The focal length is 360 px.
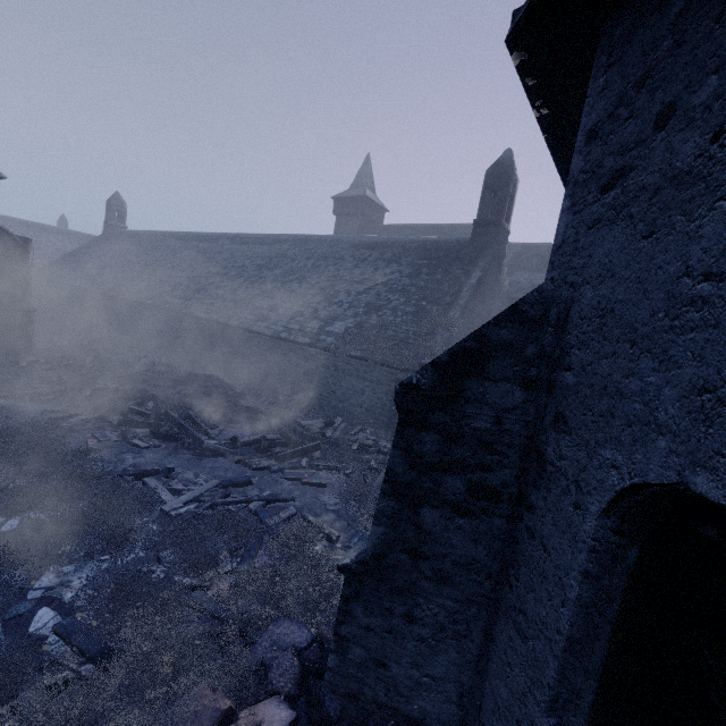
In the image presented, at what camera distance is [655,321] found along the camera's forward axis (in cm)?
208

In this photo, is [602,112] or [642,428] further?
[602,112]

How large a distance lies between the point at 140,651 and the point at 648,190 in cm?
668

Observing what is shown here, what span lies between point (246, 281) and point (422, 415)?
68.7ft

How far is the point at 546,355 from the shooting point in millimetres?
2883

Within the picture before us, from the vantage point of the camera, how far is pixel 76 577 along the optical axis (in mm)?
5434

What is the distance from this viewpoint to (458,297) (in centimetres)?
1505

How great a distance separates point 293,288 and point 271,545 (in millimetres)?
15188

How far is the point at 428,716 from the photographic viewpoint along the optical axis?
345 cm

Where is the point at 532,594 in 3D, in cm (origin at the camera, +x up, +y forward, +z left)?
(-178, 279, -130)

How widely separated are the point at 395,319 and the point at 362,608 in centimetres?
1271

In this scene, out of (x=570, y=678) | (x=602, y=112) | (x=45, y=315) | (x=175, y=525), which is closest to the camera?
(x=570, y=678)

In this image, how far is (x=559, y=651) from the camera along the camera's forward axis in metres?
2.43

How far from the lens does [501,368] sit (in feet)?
9.78

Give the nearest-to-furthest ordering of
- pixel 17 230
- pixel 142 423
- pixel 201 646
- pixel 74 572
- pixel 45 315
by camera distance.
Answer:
1. pixel 201 646
2. pixel 74 572
3. pixel 142 423
4. pixel 45 315
5. pixel 17 230

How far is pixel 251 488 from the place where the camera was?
877cm

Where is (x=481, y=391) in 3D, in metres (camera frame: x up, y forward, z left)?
(-0.24, 3.04, -0.99)

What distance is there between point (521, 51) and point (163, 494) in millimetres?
9051

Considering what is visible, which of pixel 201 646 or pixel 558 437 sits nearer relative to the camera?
pixel 558 437

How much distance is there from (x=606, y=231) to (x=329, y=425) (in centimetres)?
1103

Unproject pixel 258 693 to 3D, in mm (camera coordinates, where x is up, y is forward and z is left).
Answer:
(-3662, 4020, 1162)

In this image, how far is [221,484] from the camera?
8453 millimetres

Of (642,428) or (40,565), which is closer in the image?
(642,428)
